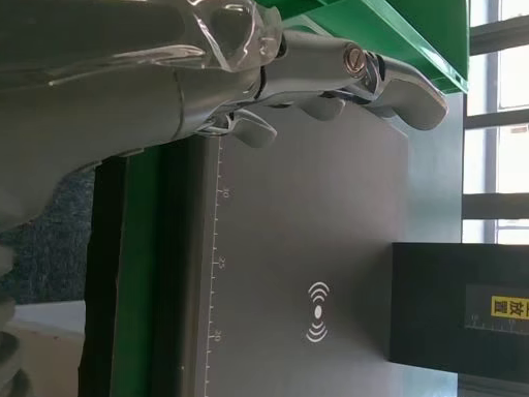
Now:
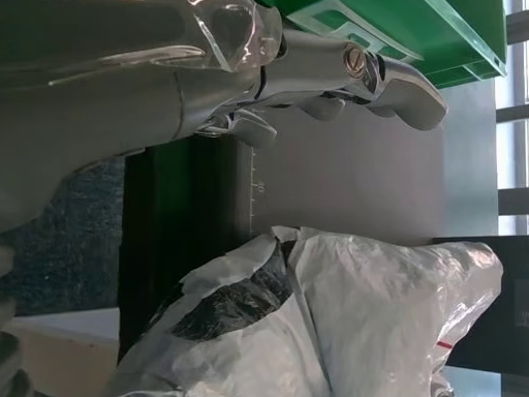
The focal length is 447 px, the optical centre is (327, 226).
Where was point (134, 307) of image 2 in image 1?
[102, 302]
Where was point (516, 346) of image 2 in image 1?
[465, 347]
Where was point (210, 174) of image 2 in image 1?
[177, 179]
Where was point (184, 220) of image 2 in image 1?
[151, 222]
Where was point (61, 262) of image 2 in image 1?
[26, 252]
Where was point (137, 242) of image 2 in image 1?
[105, 241]
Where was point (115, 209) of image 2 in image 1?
[84, 201]
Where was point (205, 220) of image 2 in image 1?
[171, 223]
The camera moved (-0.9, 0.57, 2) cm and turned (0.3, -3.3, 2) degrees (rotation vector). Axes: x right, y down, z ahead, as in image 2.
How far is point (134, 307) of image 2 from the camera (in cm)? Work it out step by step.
Same point in image 1: (102, 302)
Lens distortion: small
Without the rotation = (102, 302) rotated by (-0.3, 3.3, -2) degrees = (136, 310)
Parallax in y = 310 − 307 = 3 px, too small to triangulate
Depth ≈ 24.0 cm
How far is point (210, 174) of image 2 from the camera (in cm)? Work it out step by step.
Same point in image 1: (177, 179)
Lens distortion: small
Without the rotation = (177, 179) rotated by (-0.3, 3.3, -2) degrees = (204, 187)
Parallax in y = 187 − 174 = 13 px
Pixels from centre = 187 − 226 = -39 px
Depth = (focal length × move down − pixels from centre × move ahead) / parallax = (447 × 0.57 − (-39) × 2) / 13 = (254.79 − (-78)) / 13 = 332.79 / 13 = 25.6 cm
